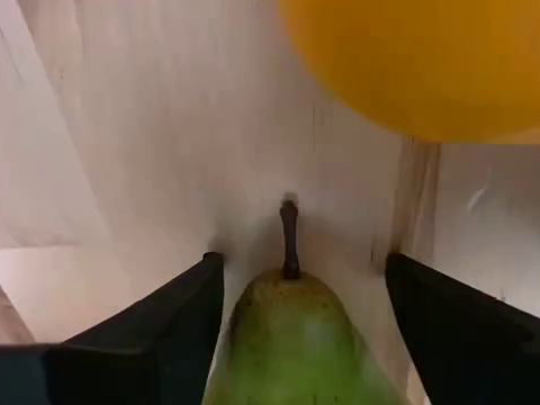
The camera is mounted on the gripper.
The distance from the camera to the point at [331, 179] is ninety-two millimetres.
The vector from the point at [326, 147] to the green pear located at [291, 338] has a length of forty-eight millimetres.
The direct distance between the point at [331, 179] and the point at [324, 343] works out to forty-two millimetres.
